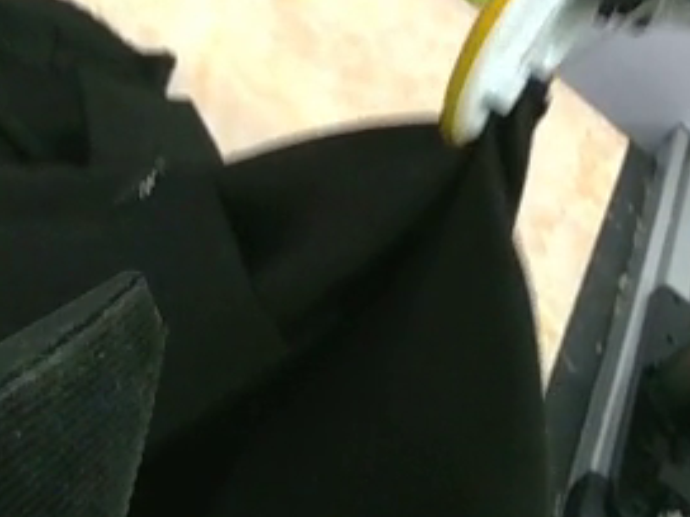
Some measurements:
Give me the direct distance from the spot at pixel [635, 224] to the spot at pixel [630, 92]. (Unit: mm)
About 152 millimeters.

how far away is the spot at pixel [630, 92] from the camera in this shot
(Unit: mm)
About 870 millimeters.

Which is closer: the spot at pixel [635, 224], the spot at pixel [630, 480]?
The spot at pixel [630, 480].

What is the depth separation between the spot at pixel [39, 406] and the spot at pixel [214, 72], the farther of the two? (Unit: mm)
About 487 millimeters.

I'm trying to tell which is farther from the camera, the spot at pixel [683, 95] or the spot at pixel [650, 459].
The spot at pixel [683, 95].

Estimate how far the spot at pixel [39, 406] lies from the spot at pixel [214, 72] in the physical scene. (Unit: mm)
About 502 millimeters.

For the log: distance between the spot at pixel [630, 480] and the spot at pixel [650, 459]? (Unit: mm)
About 20 millimeters.

